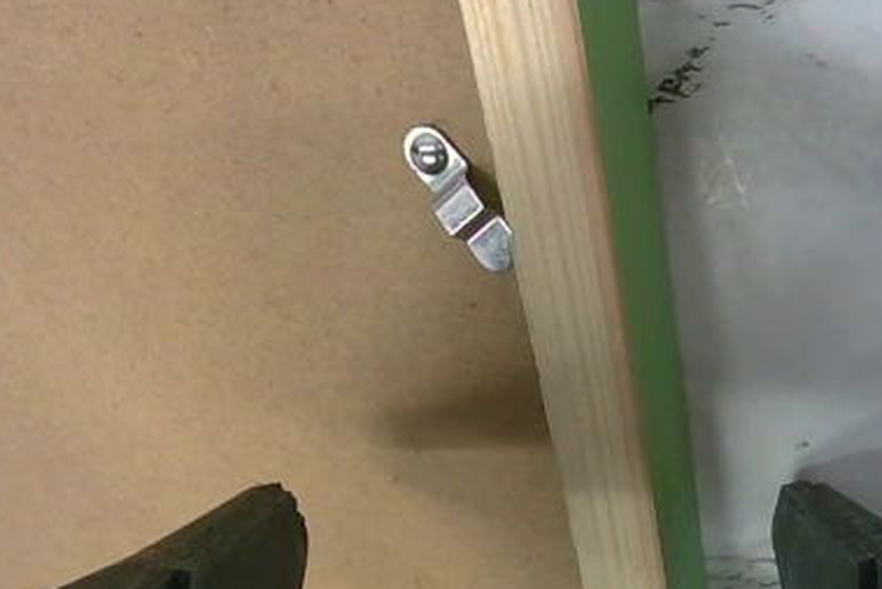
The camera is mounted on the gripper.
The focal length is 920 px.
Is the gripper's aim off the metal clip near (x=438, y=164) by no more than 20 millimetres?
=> no
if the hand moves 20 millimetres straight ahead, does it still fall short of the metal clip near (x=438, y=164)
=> yes
